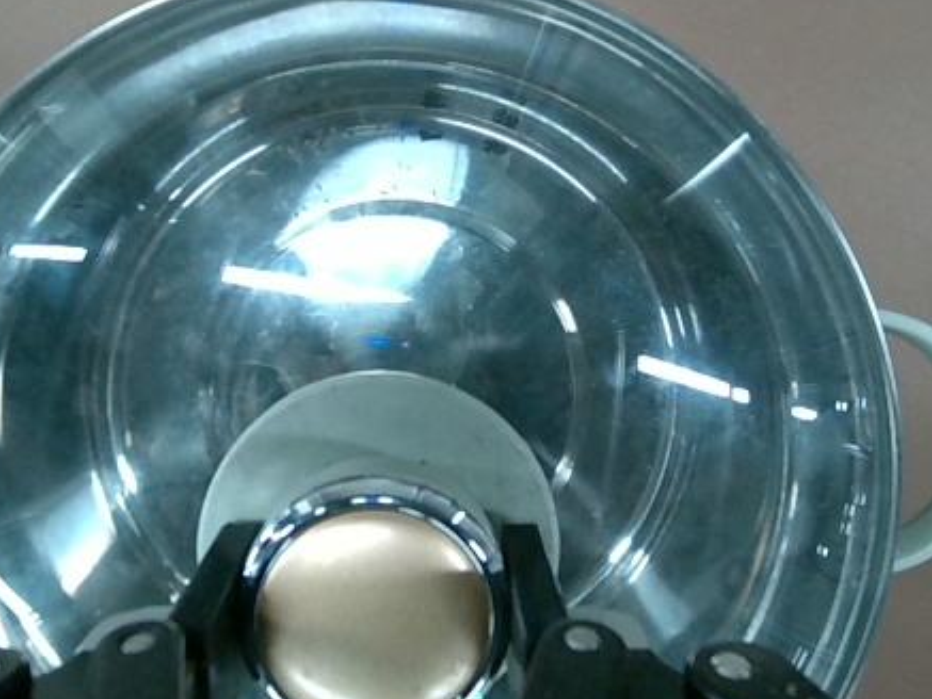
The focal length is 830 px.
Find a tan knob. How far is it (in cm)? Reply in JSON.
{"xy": [374, 614], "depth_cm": 13.5}
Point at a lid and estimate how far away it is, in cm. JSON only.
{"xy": [299, 173], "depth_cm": 22.6}
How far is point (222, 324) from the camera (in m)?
0.23
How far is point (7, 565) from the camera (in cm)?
20.9
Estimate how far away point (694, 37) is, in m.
0.32
